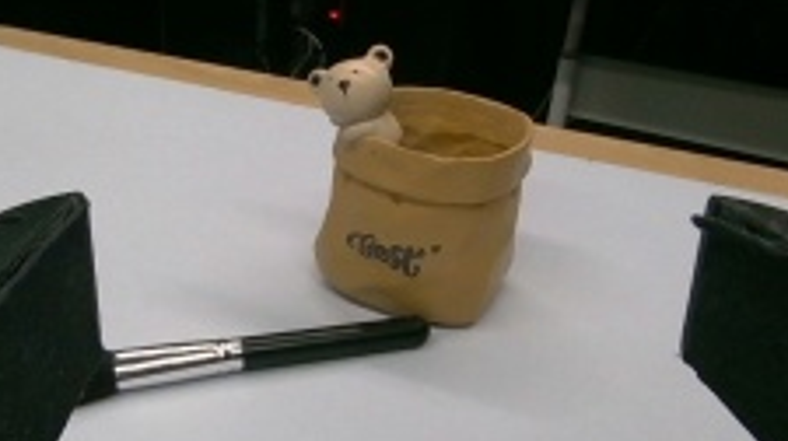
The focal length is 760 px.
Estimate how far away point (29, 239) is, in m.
0.084
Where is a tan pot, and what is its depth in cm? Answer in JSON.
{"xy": [422, 222], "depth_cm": 28.6}
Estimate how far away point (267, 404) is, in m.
0.272
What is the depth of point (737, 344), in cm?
8.8
